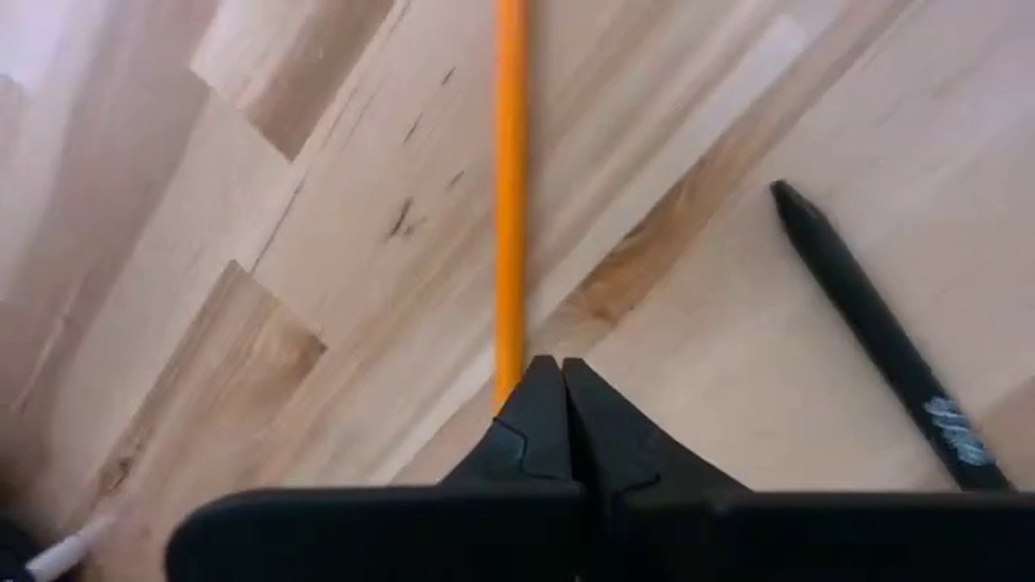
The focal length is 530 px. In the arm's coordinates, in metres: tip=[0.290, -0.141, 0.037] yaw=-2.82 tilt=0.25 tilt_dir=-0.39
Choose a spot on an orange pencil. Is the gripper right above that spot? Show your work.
Orange pencil: pixel (511, 67)
Spot straight below the gripper: (583, 338)
Gap right in the picture ≈ -0.018 m
Gap up in the picture ≈ 0.071 m
Picture right, in the arm's axes = (cos(yaw), sin(yaw)) = (cos(-2.82), sin(-2.82)) = (-0.949, -0.316)
Picture up, in the arm's axes = (-sin(yaw), cos(yaw)) = (0.316, -0.949)
Move = gap right · picture right + gap up · picture up = -0.018 · (-0.949, -0.316) + 0.071 · (0.316, -0.949) = (0.040, -0.062) m
Goal = tip + move = (0.290, -0.141) + (0.040, -0.062) = (0.330, -0.203) m
Length of the move = √(0.040² + (-0.062)²) = 0.074 m
Lined up (within 0.02 m)? 0.074 ≥ 0.02, so no
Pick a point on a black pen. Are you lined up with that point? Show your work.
Black pen: pixel (943, 422)
Spot straight below the gripper: (583, 338)
Gap right in the picture ≈ 0.088 m
Gap up in the picture ≈ -0.015 m
Picture right, in the arm's axes = (cos(yaw), sin(yaw)) = (cos(-2.82), sin(-2.82)) = (-0.949, -0.316)
Picture up, in the arm's axes = (-sin(yaw), cos(yaw)) = (0.316, -0.949)
Move = gap right · picture right + gap up · picture up = 0.088 · (-0.949, -0.316) + (-0.015) · (0.316, -0.949) = (-0.088, -0.014) m
Goal = tip + move = (0.290, -0.141) + (-0.088, -0.014) = (0.202, -0.155) m
Length of the move = √((-0.088)² + (-0.014)²) = 0.089 m
Lined up (within 0.02 m)? 0.089 ≥ 0.02, so no
